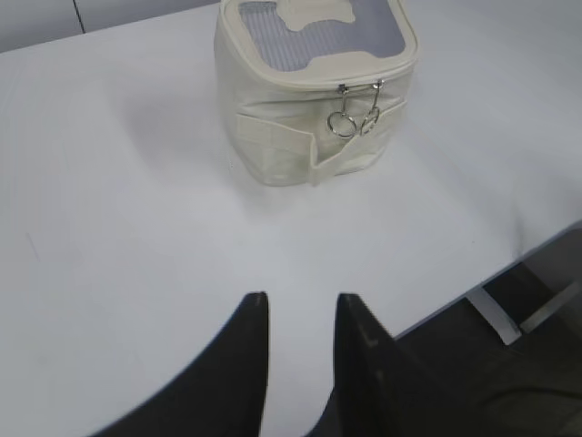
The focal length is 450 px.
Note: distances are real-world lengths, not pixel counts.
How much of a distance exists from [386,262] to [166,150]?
10.34 inches

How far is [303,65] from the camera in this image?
1.268ft

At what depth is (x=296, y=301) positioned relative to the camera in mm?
390

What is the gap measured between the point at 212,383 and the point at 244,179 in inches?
15.89

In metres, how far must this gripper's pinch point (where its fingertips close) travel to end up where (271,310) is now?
0.270

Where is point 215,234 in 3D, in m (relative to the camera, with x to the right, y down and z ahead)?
(-0.072, 0.029, 0.428)

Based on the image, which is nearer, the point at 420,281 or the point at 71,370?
the point at 71,370

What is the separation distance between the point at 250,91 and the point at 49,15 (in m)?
0.403

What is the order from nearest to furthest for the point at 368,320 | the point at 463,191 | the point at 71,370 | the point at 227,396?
1. the point at 227,396
2. the point at 368,320
3. the point at 71,370
4. the point at 463,191

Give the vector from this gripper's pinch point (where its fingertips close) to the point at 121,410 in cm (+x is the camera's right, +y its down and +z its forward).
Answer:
(-12.6, 11.4, 20.7)

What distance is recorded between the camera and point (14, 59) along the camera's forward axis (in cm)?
57.1

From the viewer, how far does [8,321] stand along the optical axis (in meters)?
0.363

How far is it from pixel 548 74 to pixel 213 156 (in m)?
0.482

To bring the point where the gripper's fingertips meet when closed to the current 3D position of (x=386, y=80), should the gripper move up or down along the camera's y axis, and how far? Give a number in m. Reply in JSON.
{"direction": "up", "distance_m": 0.145}

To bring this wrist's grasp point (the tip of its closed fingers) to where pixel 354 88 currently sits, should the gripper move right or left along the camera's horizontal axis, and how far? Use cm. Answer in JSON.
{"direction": "right", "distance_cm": 5.2}

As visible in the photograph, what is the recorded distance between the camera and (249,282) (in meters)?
0.399

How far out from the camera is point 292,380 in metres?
0.349

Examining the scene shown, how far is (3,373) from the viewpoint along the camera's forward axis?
33.7 cm

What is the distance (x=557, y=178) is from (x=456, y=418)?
522 millimetres

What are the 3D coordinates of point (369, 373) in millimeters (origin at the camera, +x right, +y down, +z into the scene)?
(14, 30, 79)

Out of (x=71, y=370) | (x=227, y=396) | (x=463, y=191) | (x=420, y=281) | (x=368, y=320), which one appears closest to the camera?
(x=227, y=396)

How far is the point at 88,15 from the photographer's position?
25.27 inches

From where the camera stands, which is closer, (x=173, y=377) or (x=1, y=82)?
(x=173, y=377)

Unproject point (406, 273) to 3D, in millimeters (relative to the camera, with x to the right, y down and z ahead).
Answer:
(108, 65, 416)

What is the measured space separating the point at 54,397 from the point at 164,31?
489 mm

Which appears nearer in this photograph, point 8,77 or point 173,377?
point 173,377

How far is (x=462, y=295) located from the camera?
0.409m
